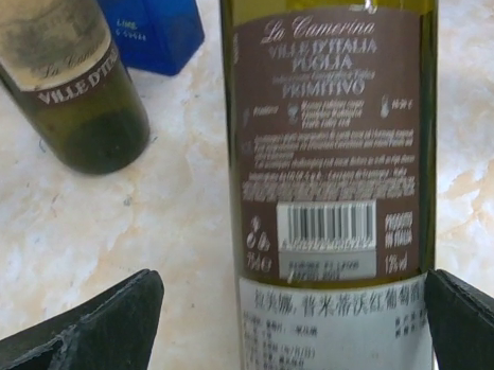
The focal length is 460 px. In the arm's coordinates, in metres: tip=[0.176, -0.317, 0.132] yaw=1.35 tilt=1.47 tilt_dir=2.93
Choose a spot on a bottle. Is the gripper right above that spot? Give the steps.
Bottle: at (329, 30)
Where the gripper would land: (291, 283)
Error right in the image ≈ 0.019 m
Error up in the image ≈ 0.045 m
Image right, in the arm's axes = (cos(yaw), sin(yaw)) = (cos(1.35), sin(1.35)) = (0.219, 0.976)
Image up, in the arm's axes = (-sin(yaw), cos(yaw)) = (-0.976, 0.219)
Move = error right × image right + error up × image up = 0.019 × (0.219, 0.976) + 0.045 × (-0.976, 0.219) = (-0.040, 0.028) m
Target = tip + move = (0.176, -0.317) + (-0.040, 0.028) = (0.136, -0.289) m
Distance to move = √((-0.040)² + 0.028²) = 0.049 m
Lined up (within 0.02 m)? 0.049 ≥ 0.02, so no
